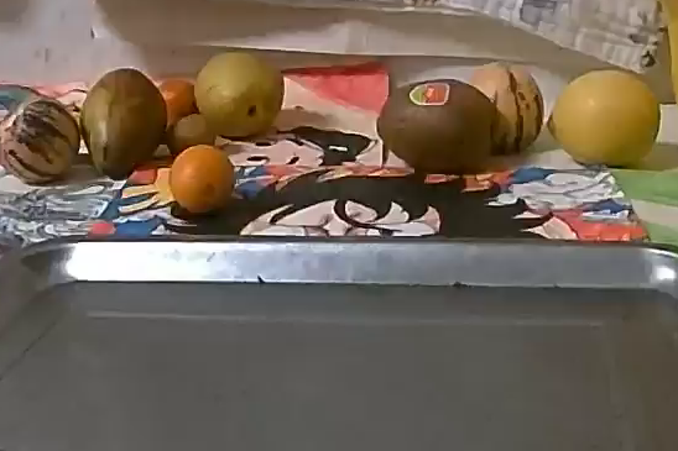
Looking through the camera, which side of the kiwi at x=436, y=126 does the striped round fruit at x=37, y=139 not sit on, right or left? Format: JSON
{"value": "right"}
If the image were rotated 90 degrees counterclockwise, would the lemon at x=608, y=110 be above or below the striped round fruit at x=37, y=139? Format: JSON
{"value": "above"}
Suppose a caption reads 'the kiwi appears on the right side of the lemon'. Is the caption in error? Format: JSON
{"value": "yes"}
